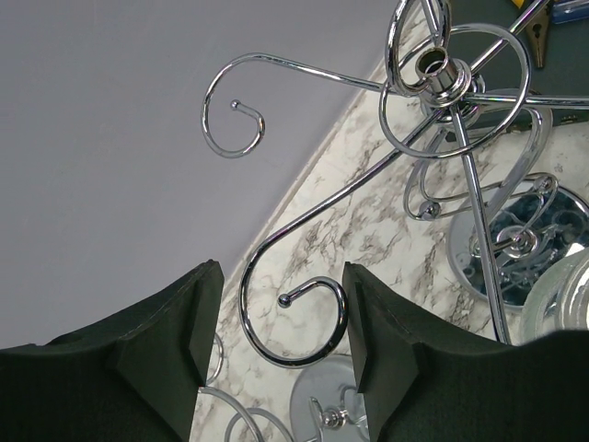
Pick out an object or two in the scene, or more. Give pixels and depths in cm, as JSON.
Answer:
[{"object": "curled rack hook", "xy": [294, 322], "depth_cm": 53.5}]

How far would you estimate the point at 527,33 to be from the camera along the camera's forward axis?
38.7 cm

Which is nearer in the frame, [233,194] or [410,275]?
[410,275]

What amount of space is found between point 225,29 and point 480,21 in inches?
11.91

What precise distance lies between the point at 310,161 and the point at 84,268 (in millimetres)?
359

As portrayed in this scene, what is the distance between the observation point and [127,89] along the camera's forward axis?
37.7 cm

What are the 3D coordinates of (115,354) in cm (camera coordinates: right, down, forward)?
(-3.3, 2.4, 6.5)

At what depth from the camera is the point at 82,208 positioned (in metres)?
0.42

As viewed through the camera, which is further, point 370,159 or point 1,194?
point 370,159

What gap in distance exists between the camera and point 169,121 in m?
0.42

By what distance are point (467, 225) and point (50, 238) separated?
1.597 feet

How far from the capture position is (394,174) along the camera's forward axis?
0.50 meters

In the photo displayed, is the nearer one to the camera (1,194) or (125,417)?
(125,417)

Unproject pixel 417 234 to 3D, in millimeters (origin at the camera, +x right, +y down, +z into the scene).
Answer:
(153, 11, 460)

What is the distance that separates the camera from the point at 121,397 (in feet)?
0.22

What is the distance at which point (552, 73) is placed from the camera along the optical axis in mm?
372

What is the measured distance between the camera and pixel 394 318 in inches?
3.45

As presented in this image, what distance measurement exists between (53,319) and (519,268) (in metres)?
0.57
